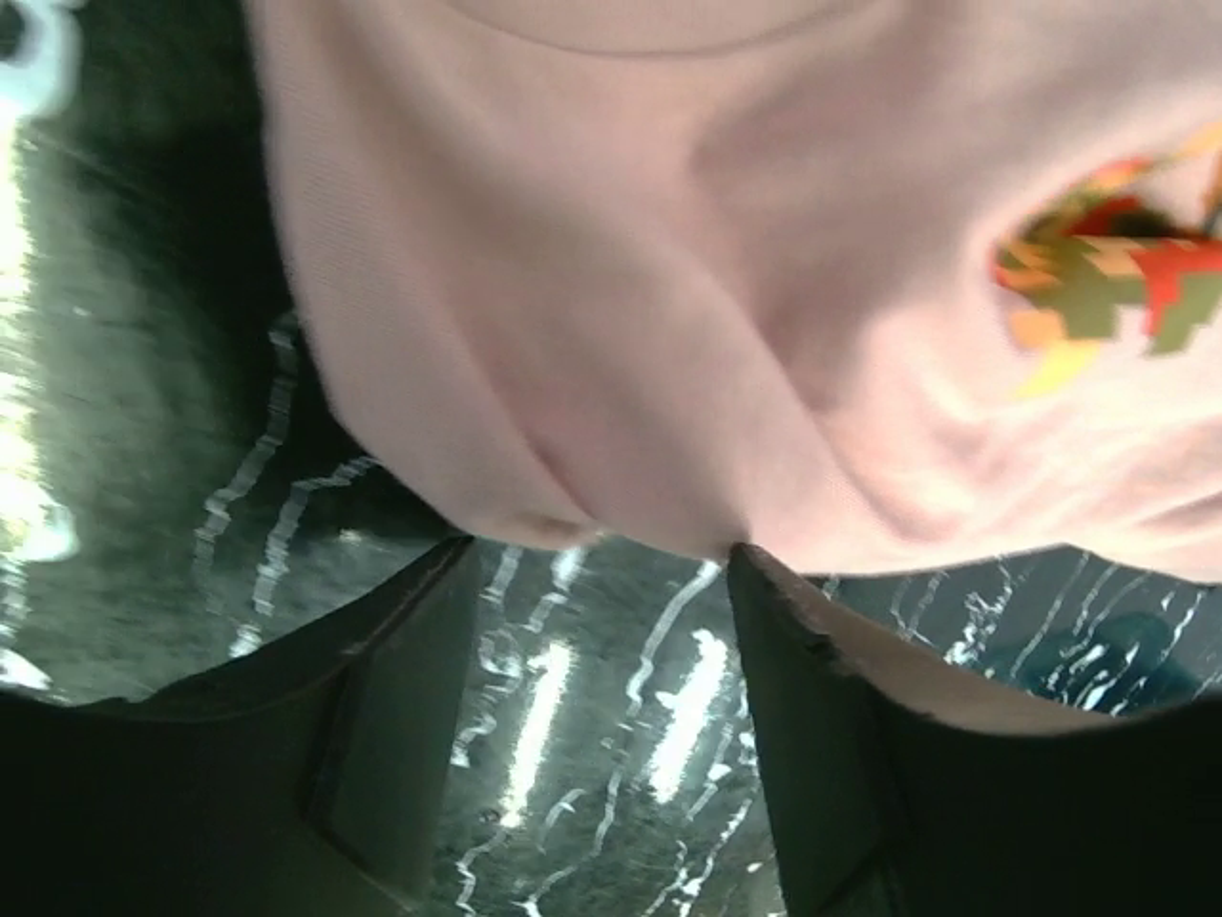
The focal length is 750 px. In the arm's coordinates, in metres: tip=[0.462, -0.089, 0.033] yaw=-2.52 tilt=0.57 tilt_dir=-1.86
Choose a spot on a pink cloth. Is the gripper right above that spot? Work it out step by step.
Pink cloth: at (646, 268)
Spot straight below the gripper: (597, 553)
Error right in the picture: about 0.007 m
Error up in the picture: about 0.058 m
Picture right, in the arm's axes = (cos(yaw), sin(yaw)) = (cos(-2.52), sin(-2.52)) = (-0.813, -0.582)
Picture up, in the arm's axes = (-sin(yaw), cos(yaw)) = (0.582, -0.813)
Move = error right * picture right + error up * picture up = 0.007 * (-0.813, -0.582) + 0.058 * (0.582, -0.813) = (0.028, -0.051) m
Goal = tip + move = (0.462, -0.089) + (0.028, -0.051) = (0.490, -0.140) m
Distance to move = sqrt(0.028^2 + (-0.051)^2) = 0.058 m
Lined up (within 0.02 m)? 0.058 >= 0.02, so no
